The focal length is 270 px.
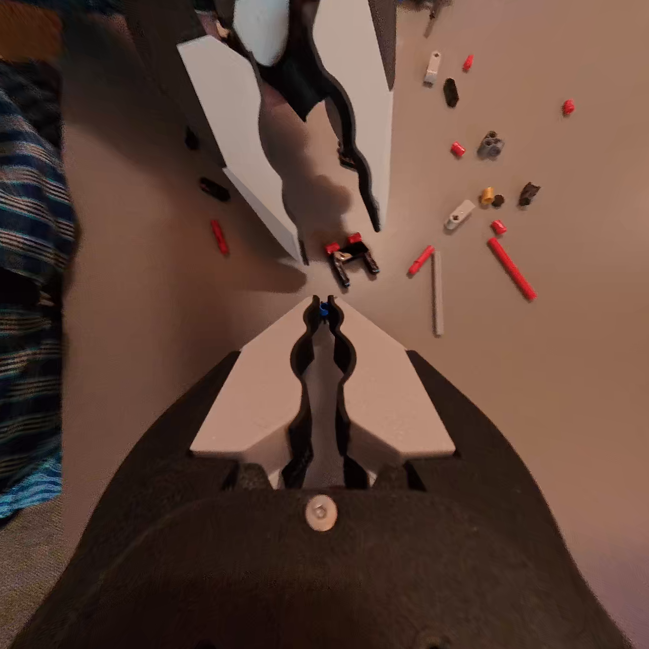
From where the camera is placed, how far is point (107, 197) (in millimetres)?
184

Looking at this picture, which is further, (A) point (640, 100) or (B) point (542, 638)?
(A) point (640, 100)

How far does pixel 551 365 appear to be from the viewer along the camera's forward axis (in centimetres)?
16.8

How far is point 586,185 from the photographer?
19.8 cm

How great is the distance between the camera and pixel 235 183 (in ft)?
0.427

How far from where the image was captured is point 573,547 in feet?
0.480

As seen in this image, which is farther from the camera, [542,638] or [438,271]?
[438,271]

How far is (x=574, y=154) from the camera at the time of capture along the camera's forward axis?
20.4 centimetres

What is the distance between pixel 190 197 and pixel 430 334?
7.26 inches

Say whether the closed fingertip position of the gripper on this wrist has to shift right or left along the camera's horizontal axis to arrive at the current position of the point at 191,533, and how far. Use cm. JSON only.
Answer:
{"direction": "left", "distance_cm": 2.3}

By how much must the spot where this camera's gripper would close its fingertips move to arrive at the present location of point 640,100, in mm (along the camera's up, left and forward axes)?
(164, -252, 65)

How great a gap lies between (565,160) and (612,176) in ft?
0.117

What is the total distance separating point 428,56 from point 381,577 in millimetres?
324

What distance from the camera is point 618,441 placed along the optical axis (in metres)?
0.159

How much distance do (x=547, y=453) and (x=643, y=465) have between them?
0.181 ft

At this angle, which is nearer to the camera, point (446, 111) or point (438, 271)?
point (438, 271)

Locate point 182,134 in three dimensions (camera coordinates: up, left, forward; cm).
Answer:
(13.8, 10.3, 19.8)

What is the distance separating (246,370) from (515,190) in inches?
8.85

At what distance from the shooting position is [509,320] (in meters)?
0.174

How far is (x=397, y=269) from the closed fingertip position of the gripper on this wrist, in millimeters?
59

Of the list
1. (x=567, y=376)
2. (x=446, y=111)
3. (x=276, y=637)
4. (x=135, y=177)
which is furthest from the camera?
(x=446, y=111)

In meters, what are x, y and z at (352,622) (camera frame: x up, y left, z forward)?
(-0.042, -0.004, 0.038)

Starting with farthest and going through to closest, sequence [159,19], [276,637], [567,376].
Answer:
1. [567,376]
2. [159,19]
3. [276,637]

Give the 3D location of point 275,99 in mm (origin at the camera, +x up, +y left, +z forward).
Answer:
(128, 28, 154)

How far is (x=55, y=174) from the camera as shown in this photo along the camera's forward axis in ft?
0.529

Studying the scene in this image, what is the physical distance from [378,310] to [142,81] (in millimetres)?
248

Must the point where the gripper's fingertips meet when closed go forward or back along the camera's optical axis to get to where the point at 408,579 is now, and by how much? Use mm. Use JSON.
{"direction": "back", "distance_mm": 111}
